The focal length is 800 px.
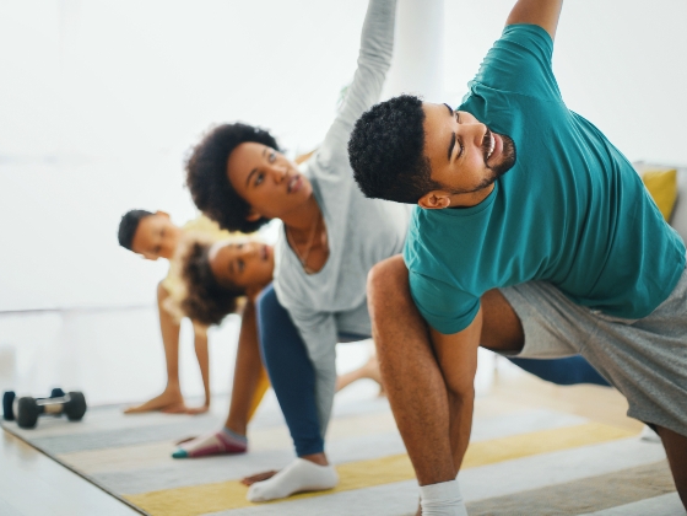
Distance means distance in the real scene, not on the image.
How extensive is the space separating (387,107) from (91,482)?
4.05 feet

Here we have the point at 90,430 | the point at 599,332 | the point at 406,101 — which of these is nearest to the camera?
the point at 406,101

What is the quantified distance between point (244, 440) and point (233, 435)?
4 centimetres

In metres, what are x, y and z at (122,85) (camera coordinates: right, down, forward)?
(-1.41, -1.09, 5.10)

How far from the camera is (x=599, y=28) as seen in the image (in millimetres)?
3963

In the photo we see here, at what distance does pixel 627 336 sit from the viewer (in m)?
1.54

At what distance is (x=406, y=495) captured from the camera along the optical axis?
186 centimetres

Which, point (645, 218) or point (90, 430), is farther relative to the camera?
point (90, 430)

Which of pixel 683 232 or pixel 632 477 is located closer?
pixel 632 477

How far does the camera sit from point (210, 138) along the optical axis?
2.25m

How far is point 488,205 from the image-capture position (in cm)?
139

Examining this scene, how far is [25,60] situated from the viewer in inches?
192

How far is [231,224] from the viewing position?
232cm

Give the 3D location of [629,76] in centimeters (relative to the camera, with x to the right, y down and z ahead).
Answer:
(141, -89, 392)

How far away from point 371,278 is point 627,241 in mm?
491

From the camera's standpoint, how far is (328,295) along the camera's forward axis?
6.73ft

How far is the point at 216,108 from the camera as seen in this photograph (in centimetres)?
530

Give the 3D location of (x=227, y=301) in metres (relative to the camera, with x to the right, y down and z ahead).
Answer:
(-0.39, 0.15, 2.70)

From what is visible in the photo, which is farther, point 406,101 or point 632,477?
point 632,477

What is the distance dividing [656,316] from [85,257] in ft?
13.4

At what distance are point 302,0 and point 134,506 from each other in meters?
4.26

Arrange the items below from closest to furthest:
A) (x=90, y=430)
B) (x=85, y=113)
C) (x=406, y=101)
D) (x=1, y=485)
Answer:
(x=406, y=101), (x=1, y=485), (x=90, y=430), (x=85, y=113)

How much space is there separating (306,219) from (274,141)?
1.28 feet
